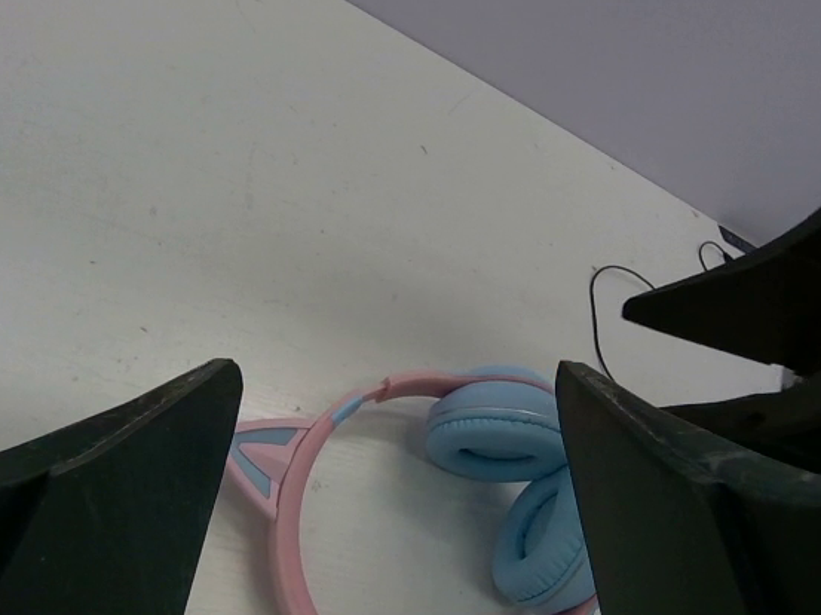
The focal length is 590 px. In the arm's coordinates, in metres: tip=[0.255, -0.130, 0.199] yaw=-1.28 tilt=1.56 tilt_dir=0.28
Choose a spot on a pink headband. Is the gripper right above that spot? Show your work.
Pink headband: at (288, 513)
Going straight down, the gripper lands at: (193, 549)
Offset right in the image ≈ 0.035 m
Offset up in the image ≈ 0.016 m
Image right, in the arm's axes = (cos(yaw), sin(yaw)) = (cos(-1.28), sin(-1.28)) = (0.287, -0.958)
Image up, in the arm's axes = (-sin(yaw), cos(yaw)) = (0.958, 0.287)
Move = offset right · image right + offset up · image up = 0.035 · (0.287, -0.958) + 0.016 · (0.958, 0.287) = (0.025, -0.029) m
Goal = tip + move = (0.255, -0.130) + (0.025, -0.029) = (0.280, -0.159) m
Distance to move = √(0.025² + (-0.029)²) = 0.038 m
Lined up (within 0.02 m)? 0.038 ≥ 0.02, so no
